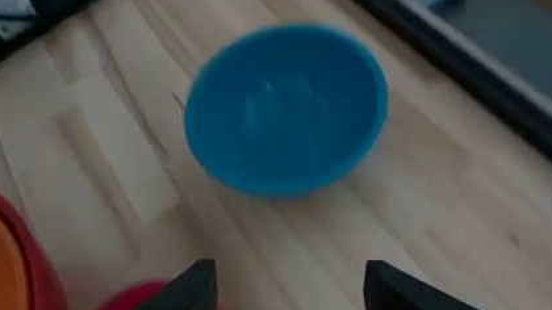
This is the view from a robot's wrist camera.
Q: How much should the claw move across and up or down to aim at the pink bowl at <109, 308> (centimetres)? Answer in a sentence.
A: Translate 11.0 cm left and 12.1 cm down.
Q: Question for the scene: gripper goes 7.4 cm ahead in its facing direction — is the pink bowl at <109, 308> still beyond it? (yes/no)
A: Yes.
